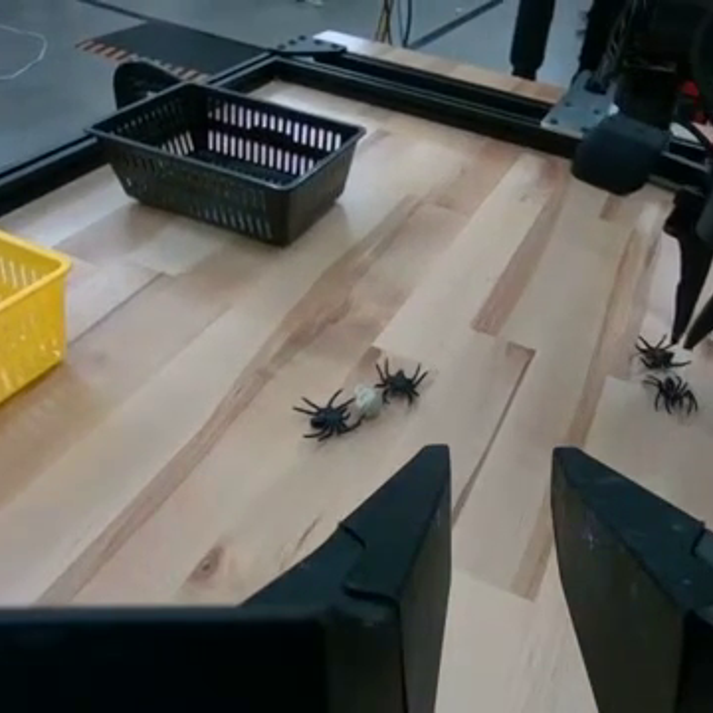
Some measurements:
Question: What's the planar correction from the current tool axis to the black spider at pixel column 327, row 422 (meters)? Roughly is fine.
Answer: 0.07 m to the left and 0.08 m down

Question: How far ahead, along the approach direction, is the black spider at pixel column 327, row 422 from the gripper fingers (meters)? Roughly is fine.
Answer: 0.19 m

